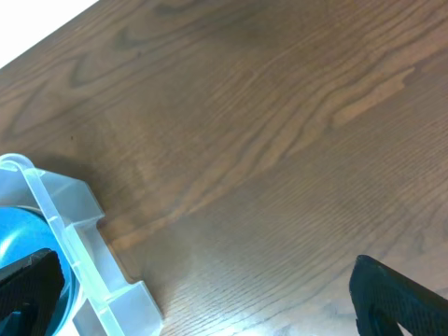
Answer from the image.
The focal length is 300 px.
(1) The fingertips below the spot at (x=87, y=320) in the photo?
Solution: No.
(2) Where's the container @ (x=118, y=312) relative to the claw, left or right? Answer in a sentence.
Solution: The answer is left.
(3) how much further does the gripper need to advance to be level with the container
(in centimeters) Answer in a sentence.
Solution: The container is 14.8 cm ahead.
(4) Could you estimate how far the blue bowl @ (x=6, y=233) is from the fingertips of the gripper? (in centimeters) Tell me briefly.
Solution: Something like 39.3 cm.
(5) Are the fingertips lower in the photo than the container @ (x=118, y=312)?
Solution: No.
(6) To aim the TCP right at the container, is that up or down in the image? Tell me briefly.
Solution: Down, in the image.
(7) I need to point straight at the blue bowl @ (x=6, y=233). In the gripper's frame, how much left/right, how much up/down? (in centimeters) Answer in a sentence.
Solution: Move 25.6 cm left and 17.0 cm down.
